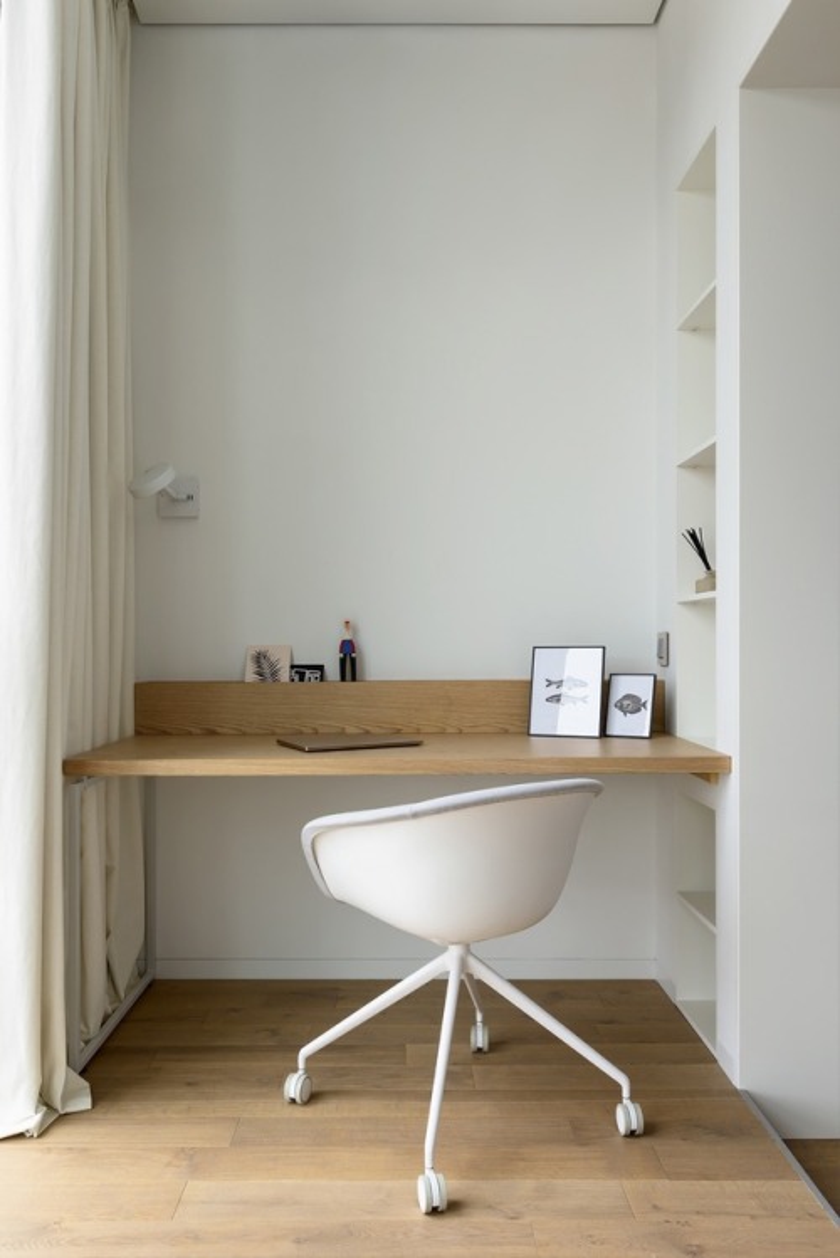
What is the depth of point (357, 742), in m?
2.56
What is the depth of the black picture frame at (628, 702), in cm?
282.0
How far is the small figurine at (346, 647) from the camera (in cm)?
296.1
